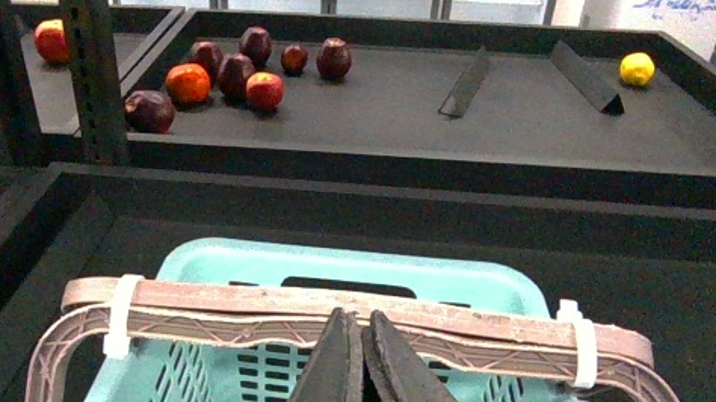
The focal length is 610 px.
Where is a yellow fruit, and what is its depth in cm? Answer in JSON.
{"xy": [636, 67], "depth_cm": 123.7}
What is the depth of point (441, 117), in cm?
110.1
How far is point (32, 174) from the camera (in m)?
0.819
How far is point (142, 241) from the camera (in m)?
0.758
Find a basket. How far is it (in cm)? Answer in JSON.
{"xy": [272, 269], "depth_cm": 46.7}
